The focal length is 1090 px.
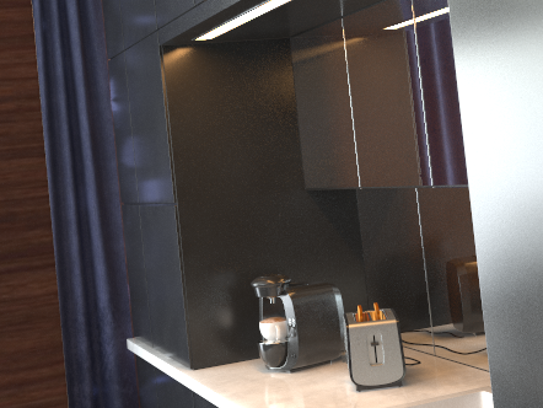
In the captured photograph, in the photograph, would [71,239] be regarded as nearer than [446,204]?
No

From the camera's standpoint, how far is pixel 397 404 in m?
2.94

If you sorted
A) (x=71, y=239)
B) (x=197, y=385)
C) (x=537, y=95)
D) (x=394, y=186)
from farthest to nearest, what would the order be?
(x=71, y=239)
(x=197, y=385)
(x=394, y=186)
(x=537, y=95)

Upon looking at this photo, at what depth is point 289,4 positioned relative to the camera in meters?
3.00

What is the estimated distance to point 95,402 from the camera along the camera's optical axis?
469 centimetres

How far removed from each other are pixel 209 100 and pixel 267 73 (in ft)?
0.77

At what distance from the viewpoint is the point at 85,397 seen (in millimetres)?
4653

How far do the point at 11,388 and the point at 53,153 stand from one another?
399cm

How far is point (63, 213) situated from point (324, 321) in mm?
1528

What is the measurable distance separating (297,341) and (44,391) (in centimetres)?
284

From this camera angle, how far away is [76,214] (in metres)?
4.62

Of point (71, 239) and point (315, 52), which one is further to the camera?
point (71, 239)

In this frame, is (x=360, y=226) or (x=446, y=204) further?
(x=360, y=226)

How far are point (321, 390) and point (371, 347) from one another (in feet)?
0.70

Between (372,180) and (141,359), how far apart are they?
1.62 m

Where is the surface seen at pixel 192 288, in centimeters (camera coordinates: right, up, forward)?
(-27, -28, 377)

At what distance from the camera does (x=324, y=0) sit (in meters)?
2.99

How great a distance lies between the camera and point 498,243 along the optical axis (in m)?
1.73

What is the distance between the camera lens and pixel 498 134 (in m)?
1.69

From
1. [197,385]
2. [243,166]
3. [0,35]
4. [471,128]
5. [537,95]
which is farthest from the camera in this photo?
[243,166]

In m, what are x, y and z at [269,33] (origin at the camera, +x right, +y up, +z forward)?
(-0.01, 0.58, 3.69)

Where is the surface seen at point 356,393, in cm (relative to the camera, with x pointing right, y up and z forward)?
(24, -53, 313)

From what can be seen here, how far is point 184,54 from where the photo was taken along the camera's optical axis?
3748 millimetres
